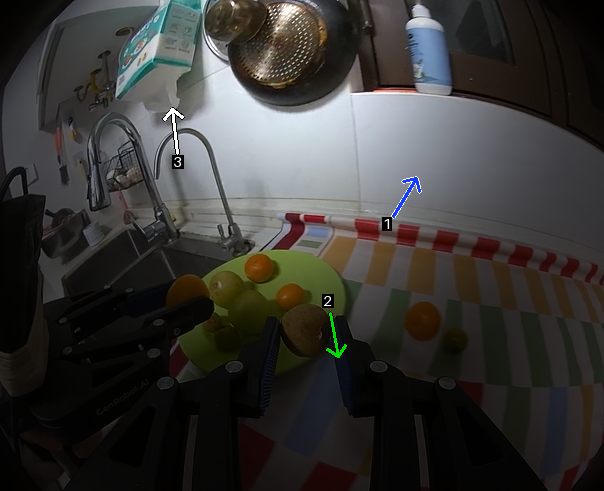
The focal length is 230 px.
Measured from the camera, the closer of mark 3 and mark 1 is mark 1.
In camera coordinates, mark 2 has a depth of 9 centimetres.
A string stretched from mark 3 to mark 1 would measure 52 centimetres.
